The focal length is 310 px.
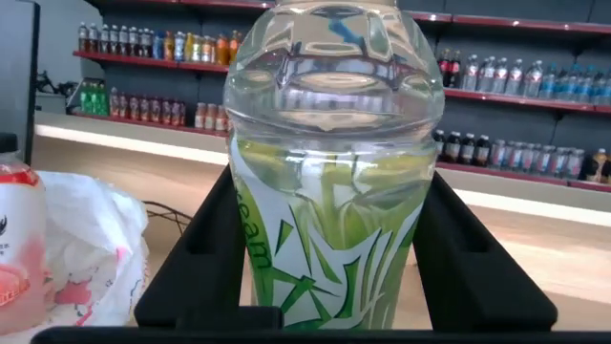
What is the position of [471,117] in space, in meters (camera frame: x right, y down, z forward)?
(0.895, -0.300, 1.678)

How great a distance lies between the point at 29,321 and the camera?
327 mm

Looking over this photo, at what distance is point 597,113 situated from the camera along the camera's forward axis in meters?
1.540

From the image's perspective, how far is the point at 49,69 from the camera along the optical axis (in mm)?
2510

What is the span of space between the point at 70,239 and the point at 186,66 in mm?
1516

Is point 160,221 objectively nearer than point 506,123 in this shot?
Yes

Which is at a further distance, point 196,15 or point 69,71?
point 69,71

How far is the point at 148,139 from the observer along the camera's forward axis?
50.3cm

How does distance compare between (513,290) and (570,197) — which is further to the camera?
(570,197)

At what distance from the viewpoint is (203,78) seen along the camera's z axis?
182.5 centimetres

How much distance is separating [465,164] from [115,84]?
2044 mm

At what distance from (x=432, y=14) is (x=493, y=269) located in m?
1.962

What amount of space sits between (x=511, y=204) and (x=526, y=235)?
13.6cm

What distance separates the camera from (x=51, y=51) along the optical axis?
2465 millimetres

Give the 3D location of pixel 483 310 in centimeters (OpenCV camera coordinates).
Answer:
(3.7, 2.8, 6.4)

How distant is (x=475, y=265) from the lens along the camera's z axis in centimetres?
7.5

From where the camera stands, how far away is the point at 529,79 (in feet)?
5.021
